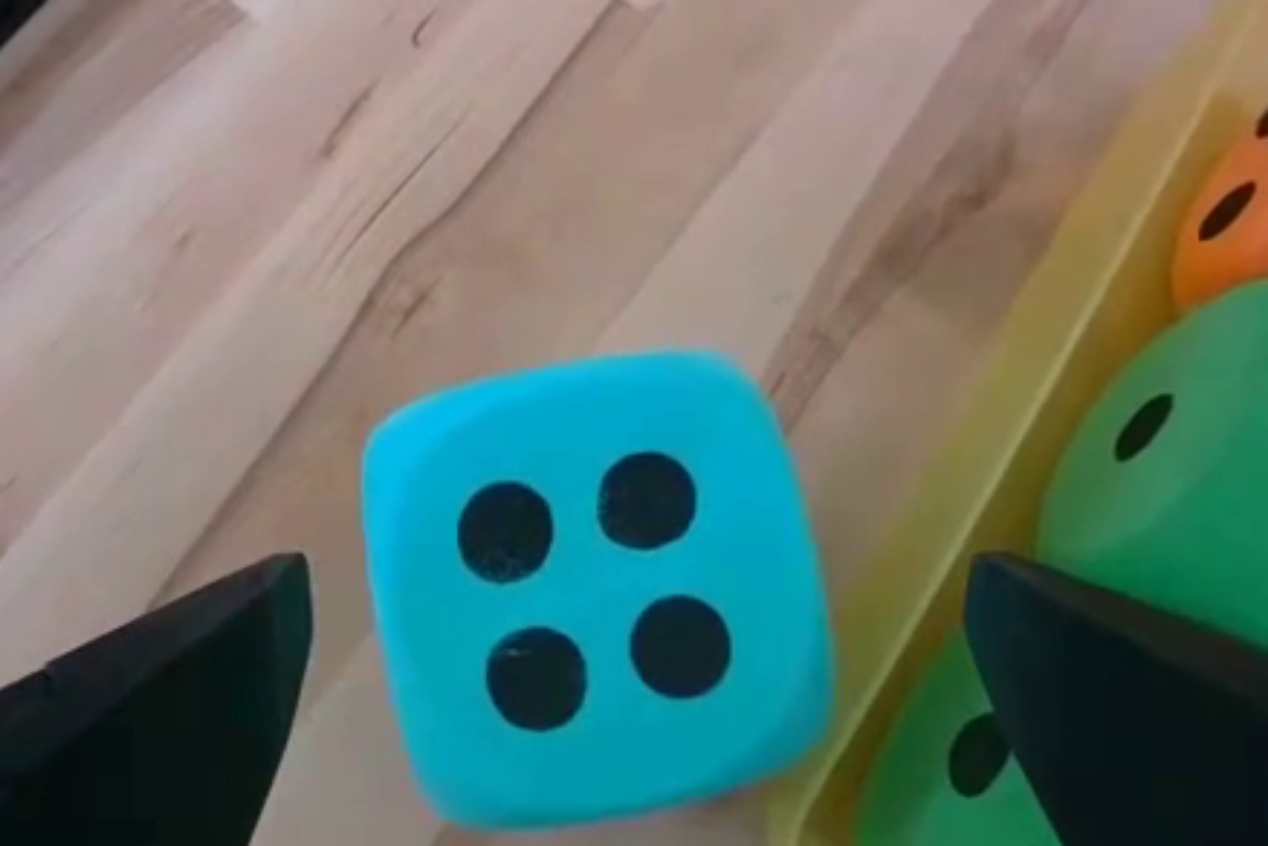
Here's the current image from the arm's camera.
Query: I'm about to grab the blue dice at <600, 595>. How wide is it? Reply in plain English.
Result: To fit around the blue dice at <600, 595>, the fingers should spread 77 mm.
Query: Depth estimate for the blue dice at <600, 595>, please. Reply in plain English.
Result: The blue dice at <600, 595> has a depth from the camera of 162 mm.
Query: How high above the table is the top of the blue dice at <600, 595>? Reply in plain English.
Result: Measured up from the table, the highest point of the blue dice at <600, 595> is at 80 mm.
